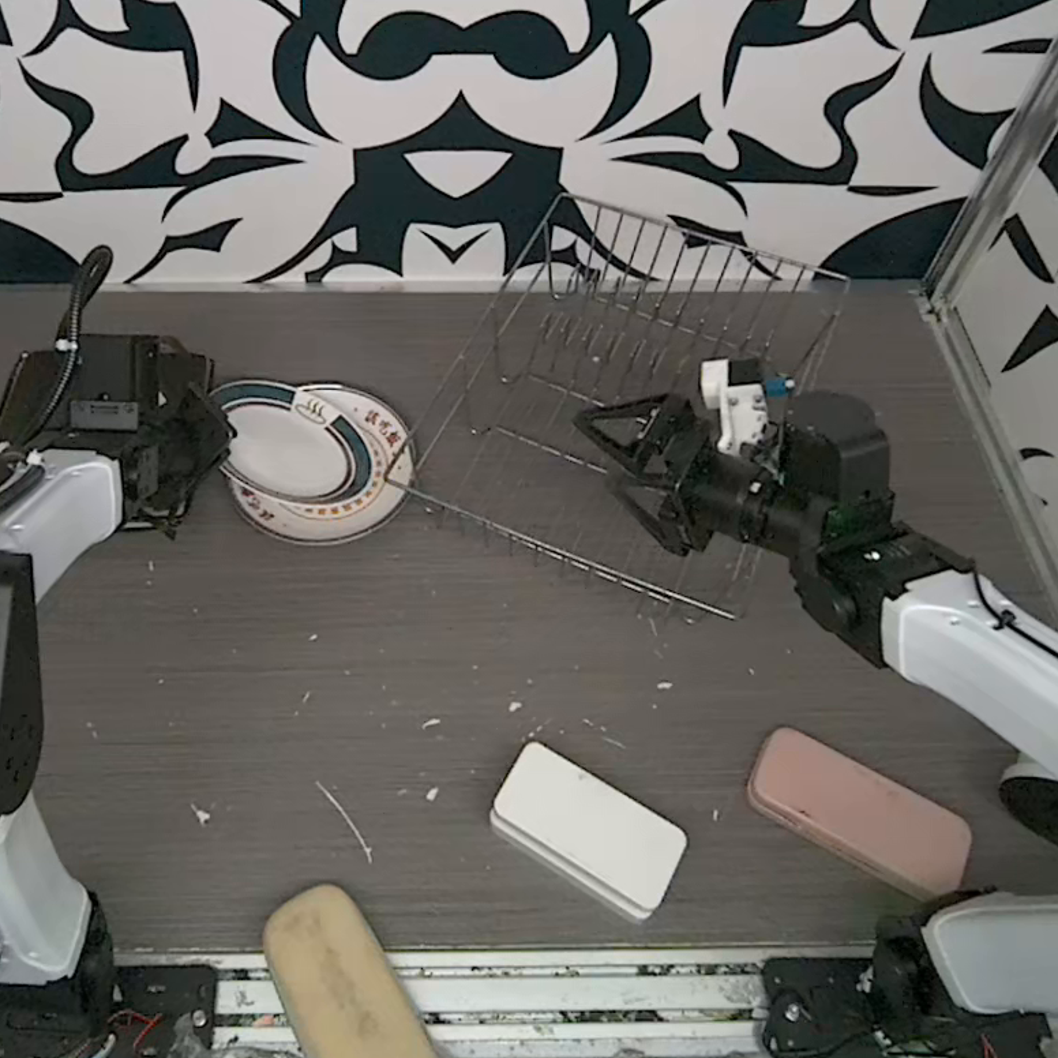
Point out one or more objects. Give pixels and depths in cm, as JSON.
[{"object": "white rectangular case", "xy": [552, 811], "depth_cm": 80.9}, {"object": "beige oblong case", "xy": [366, 1038], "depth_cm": 70.9}]
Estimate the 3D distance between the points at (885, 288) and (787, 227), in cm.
16.4
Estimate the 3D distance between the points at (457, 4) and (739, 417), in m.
0.508
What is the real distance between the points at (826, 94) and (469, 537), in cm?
61.5
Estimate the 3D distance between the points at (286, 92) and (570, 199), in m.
0.348
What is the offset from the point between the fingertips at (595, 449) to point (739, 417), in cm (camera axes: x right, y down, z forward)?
10.4, -2.6, -4.0
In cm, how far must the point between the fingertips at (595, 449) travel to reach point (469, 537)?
20.1
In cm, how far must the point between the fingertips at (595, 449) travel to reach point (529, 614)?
21.8
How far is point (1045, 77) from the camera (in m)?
1.053
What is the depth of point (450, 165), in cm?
116.4
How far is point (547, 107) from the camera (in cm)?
110.9
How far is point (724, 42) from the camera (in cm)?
105.2
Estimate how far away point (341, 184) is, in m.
1.186
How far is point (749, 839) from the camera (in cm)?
84.9
